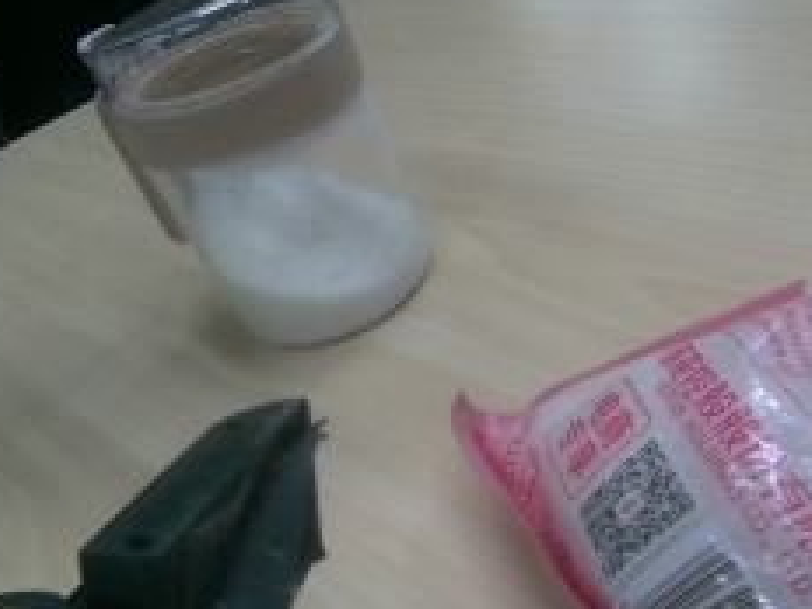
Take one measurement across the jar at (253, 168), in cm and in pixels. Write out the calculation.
Actual span ≈ 8.1 cm
Endpoints: (159, 212), (375, 113)
Apparent span = √((375 - 159)² + (212 - 113)²) = 238 px
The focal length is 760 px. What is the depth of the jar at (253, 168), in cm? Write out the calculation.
Depth = focal length × actual span / apparent span = 760 × 8.1 / 238 = 25.9 cm
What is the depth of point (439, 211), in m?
0.333
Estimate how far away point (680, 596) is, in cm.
12.4
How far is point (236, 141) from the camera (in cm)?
22.3
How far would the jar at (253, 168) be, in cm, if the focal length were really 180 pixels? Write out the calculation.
Depth = focal length × actual span / apparent span = 180 × 8.1 / 238 = 6.1 cm
